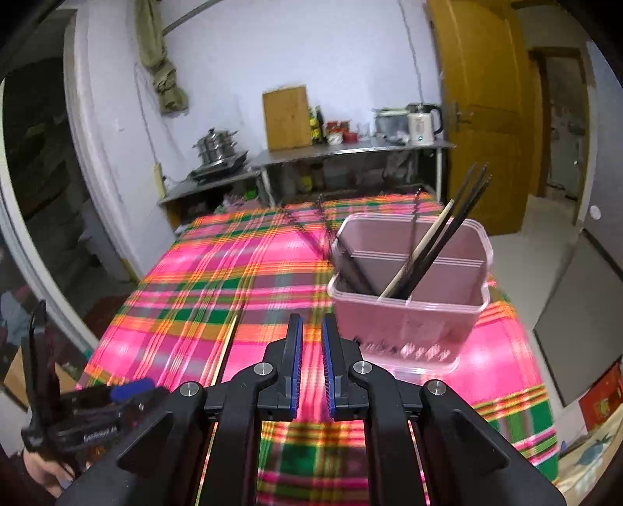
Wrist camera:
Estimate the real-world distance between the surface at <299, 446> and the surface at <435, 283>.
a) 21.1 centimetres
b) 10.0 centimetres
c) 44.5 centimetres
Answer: a
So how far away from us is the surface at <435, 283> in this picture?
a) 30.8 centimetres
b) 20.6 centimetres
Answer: b
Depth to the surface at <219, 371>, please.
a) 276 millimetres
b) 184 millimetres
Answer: a
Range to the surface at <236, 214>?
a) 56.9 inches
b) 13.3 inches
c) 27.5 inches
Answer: c
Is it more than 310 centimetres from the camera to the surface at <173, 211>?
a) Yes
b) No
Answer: b
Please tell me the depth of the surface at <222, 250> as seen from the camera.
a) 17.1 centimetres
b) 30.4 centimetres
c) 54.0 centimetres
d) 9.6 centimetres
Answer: c
